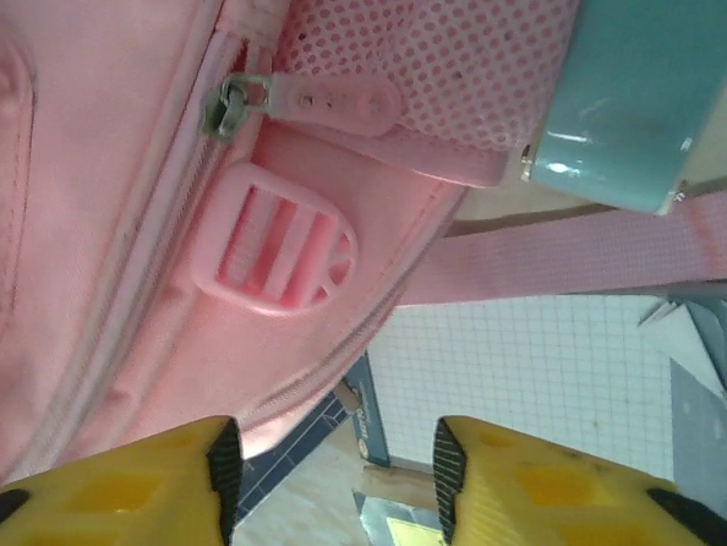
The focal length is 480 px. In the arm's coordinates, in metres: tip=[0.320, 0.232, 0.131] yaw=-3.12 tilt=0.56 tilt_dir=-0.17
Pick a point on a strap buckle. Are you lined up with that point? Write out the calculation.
Strap buckle: pixel (274, 252)
Going straight down, the gripper lands at: (493, 261)
Error right in the image ≈ -0.032 m
Error up in the image ≈ 0.026 m
Image right, in the arm's axes = (cos(yaw), sin(yaw)) = (cos(-3.12), sin(-3.12)) = (-1.000, -0.022)
Image up, in the arm's axes = (-sin(yaw), cos(yaw)) = (0.022, -1.000)
Move = error right × image right + error up × image up = -0.032 × (-1.000, -0.022) + 0.026 × (0.022, -1.000) = (0.033, -0.025) m
Goal = tip + move = (0.320, 0.232) + (0.033, -0.025) = (0.353, 0.207) m
Length of the move = √(0.033² + (-0.025)²) = 0.041 m
Lined up (within 0.02 m)? 0.041 ≥ 0.02, so no
